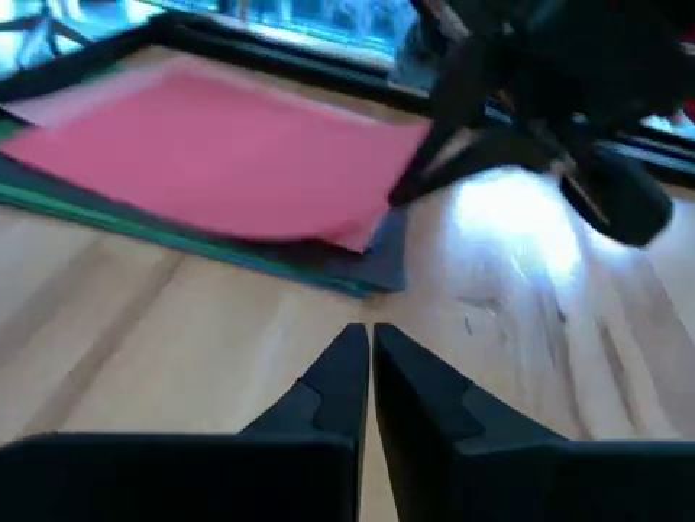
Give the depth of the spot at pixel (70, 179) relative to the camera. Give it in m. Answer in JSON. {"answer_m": 0.316}
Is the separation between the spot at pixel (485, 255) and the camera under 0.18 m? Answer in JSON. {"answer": false}
